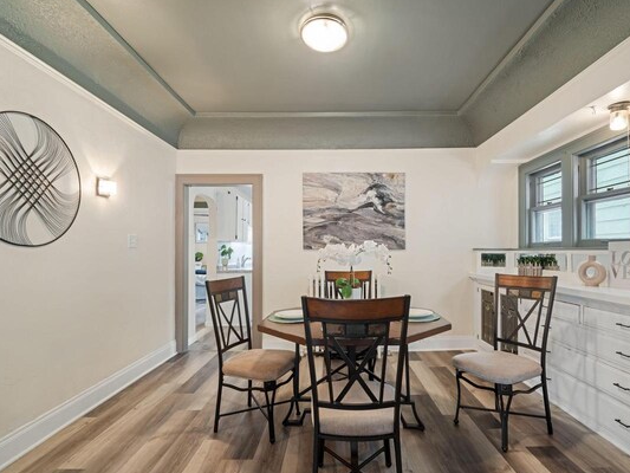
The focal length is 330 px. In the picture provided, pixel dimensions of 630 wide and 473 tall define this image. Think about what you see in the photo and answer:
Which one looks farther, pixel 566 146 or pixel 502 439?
pixel 566 146

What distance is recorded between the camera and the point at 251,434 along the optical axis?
228 cm

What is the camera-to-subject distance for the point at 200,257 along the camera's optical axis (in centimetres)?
805

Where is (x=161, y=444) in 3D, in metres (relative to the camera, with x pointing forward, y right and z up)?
(2.20, -0.98, -1.34)

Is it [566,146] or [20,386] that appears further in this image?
[566,146]

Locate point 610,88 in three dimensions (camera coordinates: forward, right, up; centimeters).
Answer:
(203, 189, 95)

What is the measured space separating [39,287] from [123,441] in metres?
1.13

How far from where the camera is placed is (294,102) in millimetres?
3595

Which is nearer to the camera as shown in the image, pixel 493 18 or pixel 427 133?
pixel 493 18

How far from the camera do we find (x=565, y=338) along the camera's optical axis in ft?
7.75

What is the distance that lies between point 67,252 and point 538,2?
11.8 feet

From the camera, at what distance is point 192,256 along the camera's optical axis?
14.4ft

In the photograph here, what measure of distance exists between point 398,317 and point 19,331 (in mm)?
2244

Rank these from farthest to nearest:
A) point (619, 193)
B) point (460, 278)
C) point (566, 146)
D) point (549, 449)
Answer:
point (460, 278) → point (566, 146) → point (619, 193) → point (549, 449)

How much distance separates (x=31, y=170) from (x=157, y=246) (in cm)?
160

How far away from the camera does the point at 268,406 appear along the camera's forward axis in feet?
7.16

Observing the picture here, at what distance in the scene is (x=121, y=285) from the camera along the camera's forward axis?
122 inches

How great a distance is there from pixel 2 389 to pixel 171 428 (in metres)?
0.98

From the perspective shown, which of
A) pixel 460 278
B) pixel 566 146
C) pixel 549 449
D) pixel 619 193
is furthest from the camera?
pixel 460 278

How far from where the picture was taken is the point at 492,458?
74.7 inches

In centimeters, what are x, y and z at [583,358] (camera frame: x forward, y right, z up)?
(220, 187, -85)

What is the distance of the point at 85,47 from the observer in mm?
2494

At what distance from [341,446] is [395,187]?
2.85 metres
